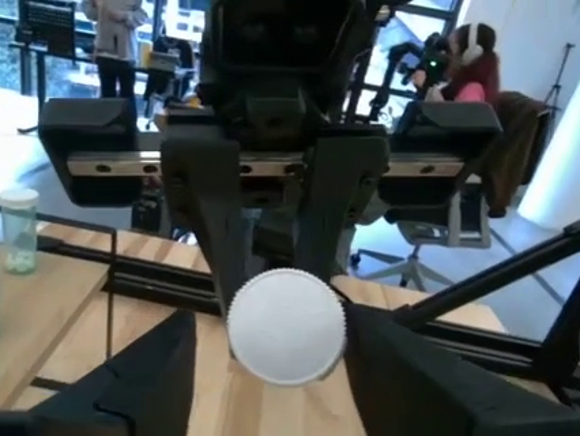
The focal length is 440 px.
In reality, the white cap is 27 millimetres wide.
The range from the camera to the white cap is 102 millimetres.
